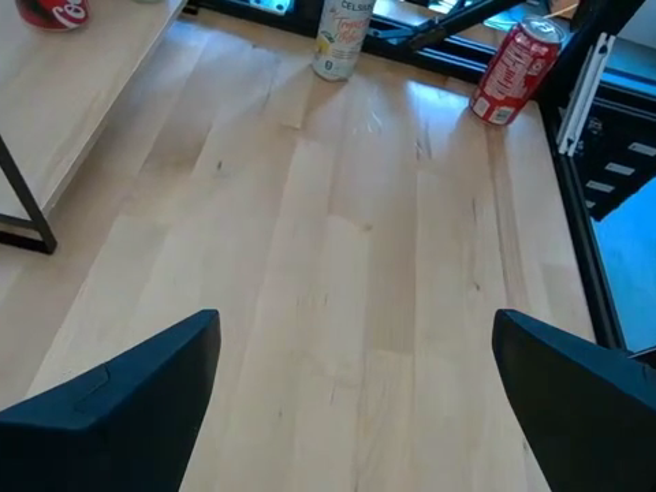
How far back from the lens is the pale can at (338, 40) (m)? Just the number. 0.521
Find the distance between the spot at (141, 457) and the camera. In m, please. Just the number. 0.068
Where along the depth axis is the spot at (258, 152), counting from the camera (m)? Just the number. 0.470
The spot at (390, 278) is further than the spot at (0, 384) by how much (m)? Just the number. 0.125
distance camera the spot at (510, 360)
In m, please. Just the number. 0.098
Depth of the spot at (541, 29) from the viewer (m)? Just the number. 0.502
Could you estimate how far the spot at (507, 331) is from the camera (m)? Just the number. 0.099
